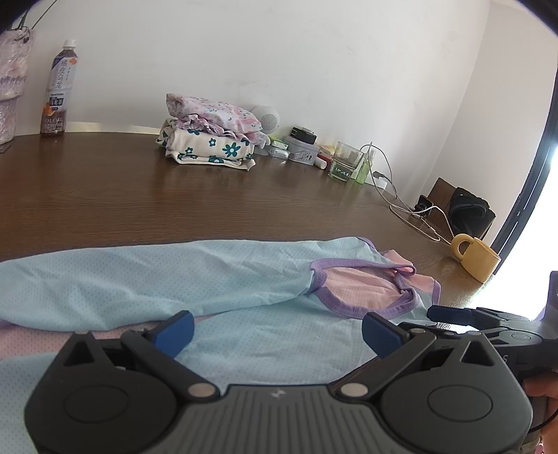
What is the distance between the camera and the spot at (x=84, y=132) (m)? Reply in plain English.
=> It's 0.404 m away.
What is the distance between the camera and the spot at (x=325, y=307) (m)? Reply in plain English.
=> It's 0.210 m away.
What is the distance between the camera and the spot at (x=196, y=386) (m)? Reply in plain English.
=> It's 0.061 m away.
What is the distance between the camera and the spot at (x=441, y=143) (m)? Reply in plain English.
=> It's 1.269 m away.
What is the distance between the camera and the spot at (x=124, y=233) (m)? Reply in plain English.
=> It's 0.207 m away.
What is the distance between the camera and the spot at (x=81, y=102) (m)? Reply in plain English.
=> It's 0.378 m away.
I'd like the distance from the camera to the spot at (x=264, y=91). Measure in m. Reply in plain English.
=> Looks like 0.627 m.
How far do you reckon the spot at (x=81, y=102) is from the spot at (x=325, y=307) (m)? Reply in plain English.
=> Close to 0.636 m.
